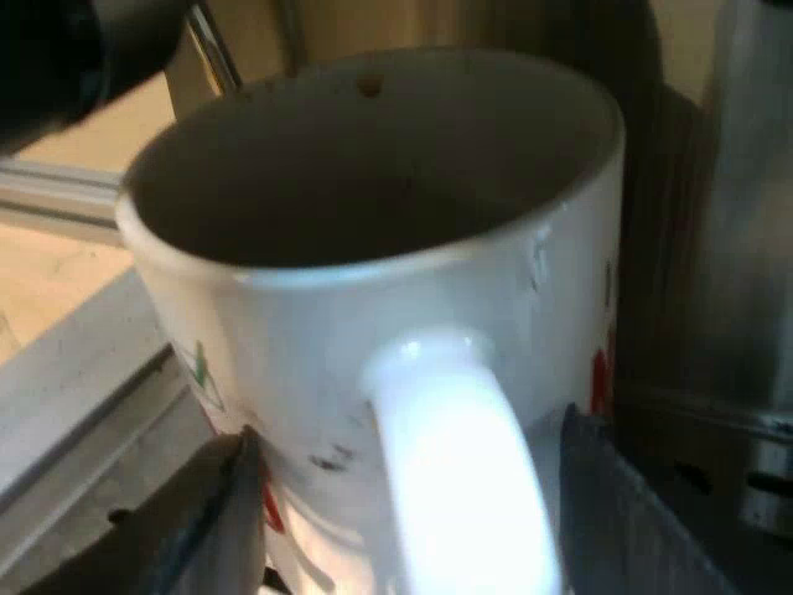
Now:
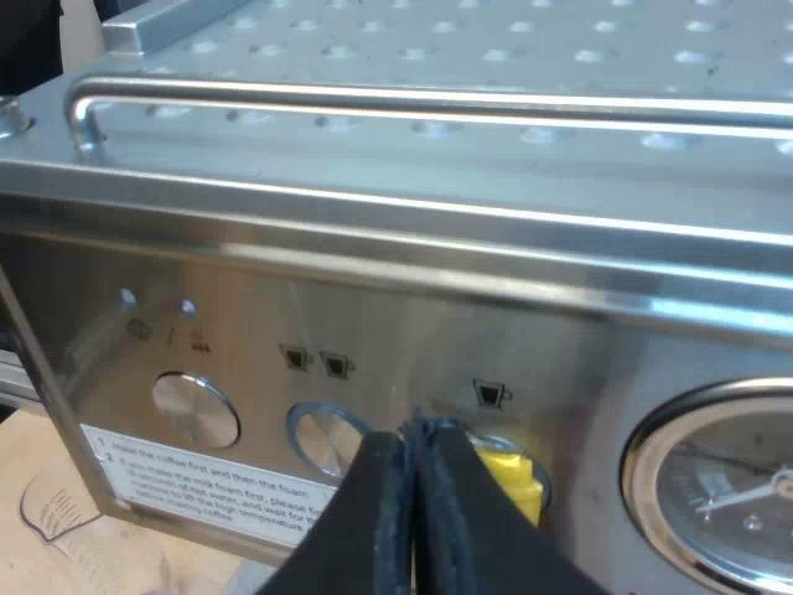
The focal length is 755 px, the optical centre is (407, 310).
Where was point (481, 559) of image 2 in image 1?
on the gripper
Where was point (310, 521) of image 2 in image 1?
out of view
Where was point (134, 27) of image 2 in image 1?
out of view
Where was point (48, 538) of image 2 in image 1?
out of view
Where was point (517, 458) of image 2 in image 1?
out of view
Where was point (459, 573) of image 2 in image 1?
on the gripper
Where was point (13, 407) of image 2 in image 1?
out of view
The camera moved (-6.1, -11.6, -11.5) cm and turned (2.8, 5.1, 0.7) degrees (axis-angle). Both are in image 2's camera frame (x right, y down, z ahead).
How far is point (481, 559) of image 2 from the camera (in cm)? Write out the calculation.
In image 1: it moves with the camera, so can't triangulate
Depth ≈ 7.5 cm
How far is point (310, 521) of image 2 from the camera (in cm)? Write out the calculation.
In image 1: out of view, so can't triangulate
Depth ≈ 16.0 cm
